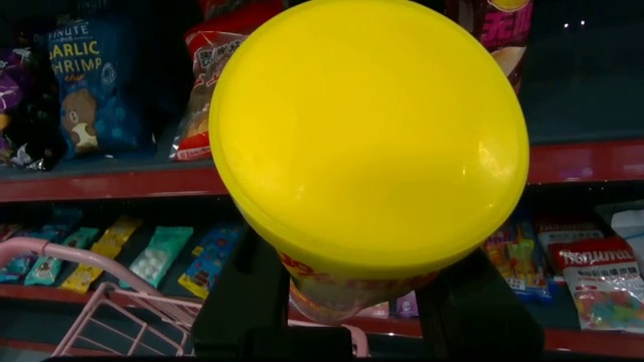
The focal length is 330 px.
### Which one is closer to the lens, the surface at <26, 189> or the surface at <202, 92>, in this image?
the surface at <202, 92>

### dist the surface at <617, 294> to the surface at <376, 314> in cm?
about 41.7 cm

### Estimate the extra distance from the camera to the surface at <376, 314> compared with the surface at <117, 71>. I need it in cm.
about 13.9 cm

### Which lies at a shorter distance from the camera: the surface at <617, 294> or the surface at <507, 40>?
the surface at <507, 40>

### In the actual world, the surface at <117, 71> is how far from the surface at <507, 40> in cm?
about 54.9 cm

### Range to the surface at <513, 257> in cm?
about 64.1 cm

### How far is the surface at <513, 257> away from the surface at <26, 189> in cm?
about 91.8 cm

